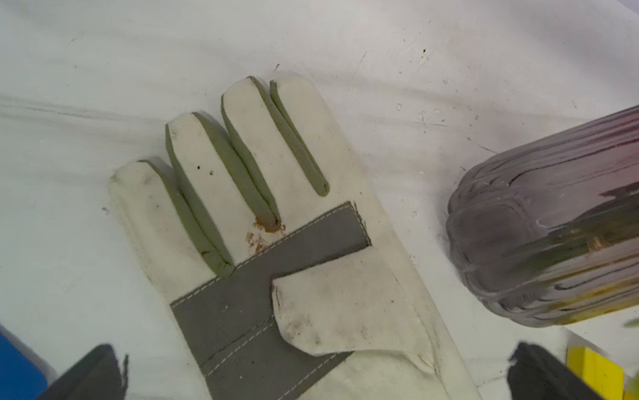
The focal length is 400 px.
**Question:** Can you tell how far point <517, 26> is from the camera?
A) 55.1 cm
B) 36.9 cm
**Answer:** B

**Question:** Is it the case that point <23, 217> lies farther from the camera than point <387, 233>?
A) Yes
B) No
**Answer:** B

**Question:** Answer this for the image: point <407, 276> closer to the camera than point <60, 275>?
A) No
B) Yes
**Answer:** A

